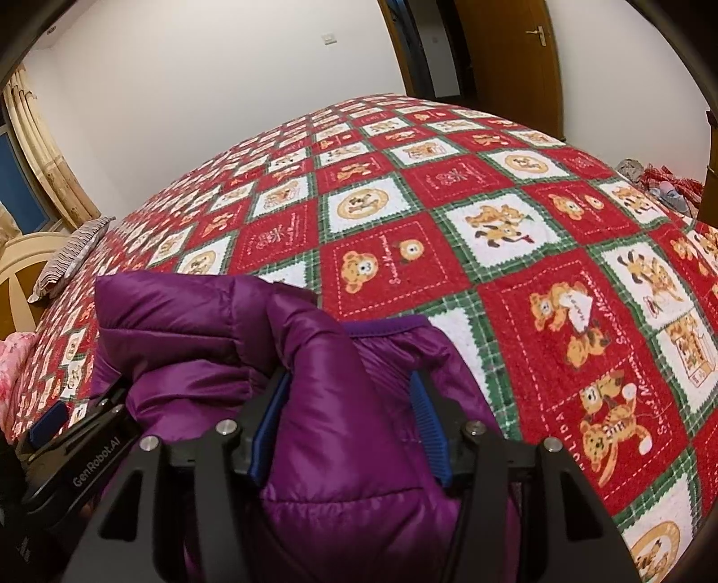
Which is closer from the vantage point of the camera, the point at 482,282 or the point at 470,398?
the point at 470,398

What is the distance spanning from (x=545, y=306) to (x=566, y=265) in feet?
0.14

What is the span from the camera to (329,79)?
1.46 meters

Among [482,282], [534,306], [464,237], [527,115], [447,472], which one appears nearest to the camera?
[447,472]

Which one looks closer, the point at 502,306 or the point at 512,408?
the point at 512,408

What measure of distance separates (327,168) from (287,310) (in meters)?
0.31

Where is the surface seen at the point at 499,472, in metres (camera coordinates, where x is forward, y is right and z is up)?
(0.053, 0.038, -0.042)

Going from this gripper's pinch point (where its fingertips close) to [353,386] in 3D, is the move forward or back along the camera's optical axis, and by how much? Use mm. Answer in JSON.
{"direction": "back", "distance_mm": 41}

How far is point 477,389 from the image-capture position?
10.6 cm

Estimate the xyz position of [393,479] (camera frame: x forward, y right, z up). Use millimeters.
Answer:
(66, 12, -49)

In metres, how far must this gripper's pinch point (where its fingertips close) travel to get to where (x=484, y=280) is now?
0.10

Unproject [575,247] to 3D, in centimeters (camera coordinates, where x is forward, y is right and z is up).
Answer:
(14.3, 15.9, 4.1)

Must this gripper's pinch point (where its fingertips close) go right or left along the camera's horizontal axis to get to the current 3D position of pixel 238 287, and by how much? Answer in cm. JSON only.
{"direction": "left", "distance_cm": 5.3}

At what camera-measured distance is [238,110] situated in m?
1.45

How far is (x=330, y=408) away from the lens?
8.0 centimetres

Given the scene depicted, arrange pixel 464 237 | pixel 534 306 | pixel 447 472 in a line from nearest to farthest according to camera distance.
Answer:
pixel 447 472 → pixel 534 306 → pixel 464 237

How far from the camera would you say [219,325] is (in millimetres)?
111

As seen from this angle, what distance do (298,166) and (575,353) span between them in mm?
441

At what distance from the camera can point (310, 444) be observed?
0.07 metres

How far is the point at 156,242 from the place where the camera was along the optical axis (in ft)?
1.33

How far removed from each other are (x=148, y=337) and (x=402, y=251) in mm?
168

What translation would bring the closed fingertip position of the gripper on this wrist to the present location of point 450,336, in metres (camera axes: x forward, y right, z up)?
(0.008, 0.051, 0.021)

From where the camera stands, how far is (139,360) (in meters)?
0.10

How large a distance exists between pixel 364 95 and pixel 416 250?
6.749 feet

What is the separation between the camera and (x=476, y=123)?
0.35 meters

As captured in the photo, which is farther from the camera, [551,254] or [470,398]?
[551,254]

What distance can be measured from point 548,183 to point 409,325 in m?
0.22
